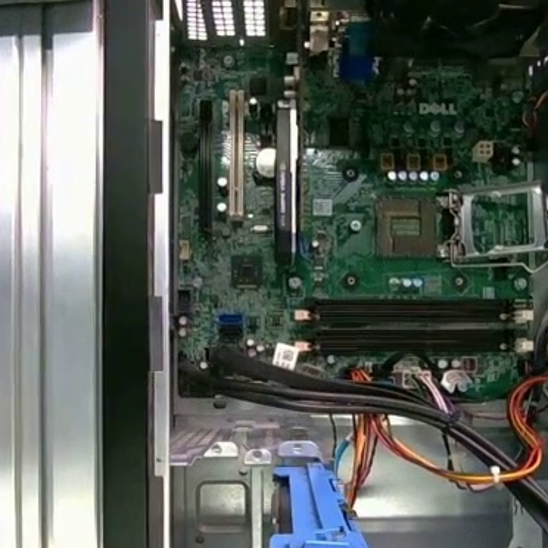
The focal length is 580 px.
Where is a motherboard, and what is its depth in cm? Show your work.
Location: (336, 271)
Endpoints: (353, 366), (355, 58)
Size in pixels = sqrt((355 - 353)**2 + (366 - 58)**2) = 308 px
True size ~ 20.8 cm
Depth = focal length * true size / size in pixels = 580 * 20.8 / 308 = 39.2 cm
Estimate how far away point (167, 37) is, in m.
0.252
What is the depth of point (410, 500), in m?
0.417
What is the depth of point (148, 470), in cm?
24.2
